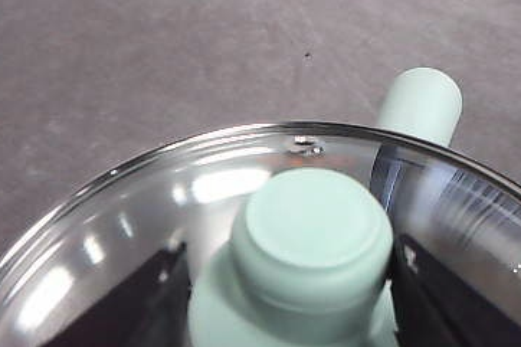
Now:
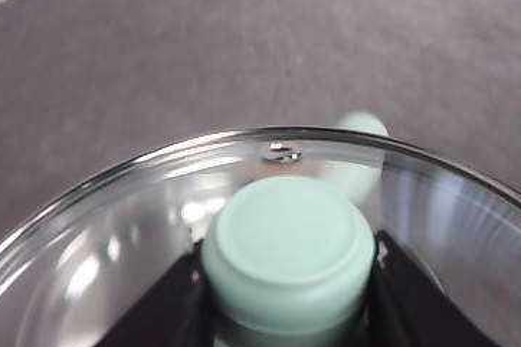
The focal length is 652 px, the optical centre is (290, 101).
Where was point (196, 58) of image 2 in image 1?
[200, 43]
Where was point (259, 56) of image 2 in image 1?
[273, 38]
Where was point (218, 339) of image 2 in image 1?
moved
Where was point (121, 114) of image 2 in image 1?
[116, 109]
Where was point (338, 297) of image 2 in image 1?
moved
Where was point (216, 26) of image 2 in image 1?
[221, 9]
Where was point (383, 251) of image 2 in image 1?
on the gripper
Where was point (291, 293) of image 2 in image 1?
moved
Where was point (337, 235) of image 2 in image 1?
moved
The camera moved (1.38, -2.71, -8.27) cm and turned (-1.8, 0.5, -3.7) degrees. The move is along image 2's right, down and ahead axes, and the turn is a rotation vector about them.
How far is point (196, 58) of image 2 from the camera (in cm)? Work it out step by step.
Same point in image 1: (200, 43)
Lens distortion: small
Without the rotation = (200, 43) rotated by (1.8, -0.5, 3.7) degrees = (198, 16)
Disparity in y = 16 − 58 = -42 px
Pixels from centre = 16 − 101 = -85 px
Depth = (focal length × move down − pixels from centre × move ahead) ÷ disparity = (652 × (-2.71) − (-85) × (-8.27)) ÷ (-42) = (-1766.92 − 702.95) ÷ (-42) = -2469.87 ÷ (-42) = 58.8 cm
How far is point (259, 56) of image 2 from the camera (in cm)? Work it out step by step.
Same point in image 1: (273, 38)
Lens distortion: small
Without the rotation = (273, 38) rotated by (1.8, -0.5, 3.7) degrees = (272, 16)
Disparity in y = 16 − 56 = -40 px
Pixels from centre = 16 − 101 = -85 px
Depth = (focal length × move down − pixels from centre × move ahead) ÷ disparity = (652 × (-2.71) − (-85) × (-8.27)) ÷ (-40) = (-1766.92 − 702.95) ÷ (-40) = -2469.87 ÷ (-40) = 61.7 cm
